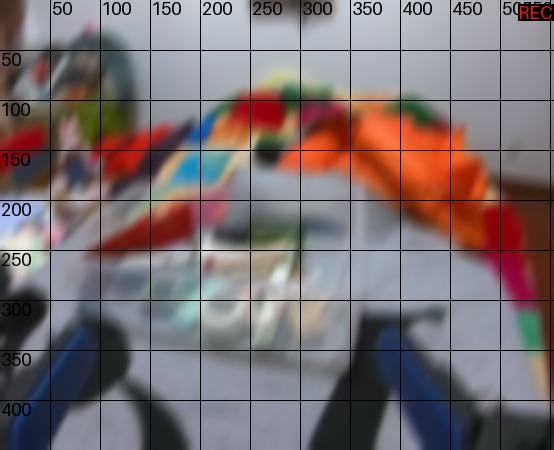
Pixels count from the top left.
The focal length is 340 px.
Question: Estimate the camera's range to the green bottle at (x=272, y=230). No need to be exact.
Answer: 34 centimeters

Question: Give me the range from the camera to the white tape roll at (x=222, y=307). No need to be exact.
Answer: 23 centimeters

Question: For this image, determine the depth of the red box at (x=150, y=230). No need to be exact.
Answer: 33 centimeters

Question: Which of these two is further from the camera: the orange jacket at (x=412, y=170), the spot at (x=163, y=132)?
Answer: the spot at (x=163, y=132)

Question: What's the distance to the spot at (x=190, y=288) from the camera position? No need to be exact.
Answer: 23 centimeters

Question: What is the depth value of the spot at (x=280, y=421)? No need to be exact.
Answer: 20 centimeters

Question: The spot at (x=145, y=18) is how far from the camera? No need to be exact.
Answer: 157 centimeters

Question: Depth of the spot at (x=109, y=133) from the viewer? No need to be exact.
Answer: 174 centimeters

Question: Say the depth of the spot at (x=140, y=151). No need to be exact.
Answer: 121 centimeters

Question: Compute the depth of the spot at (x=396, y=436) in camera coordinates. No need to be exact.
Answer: 18 centimeters

